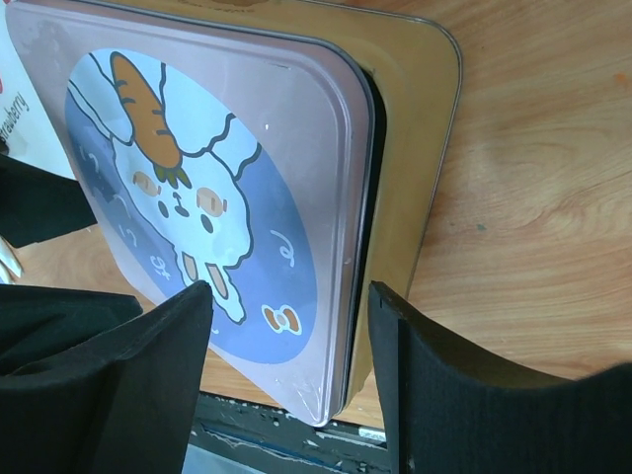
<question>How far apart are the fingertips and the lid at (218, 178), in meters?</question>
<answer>Approximately 0.052 m.</answer>
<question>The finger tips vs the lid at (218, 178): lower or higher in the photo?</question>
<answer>Lower.</answer>
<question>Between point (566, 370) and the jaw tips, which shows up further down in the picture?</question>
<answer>Point (566, 370).</answer>
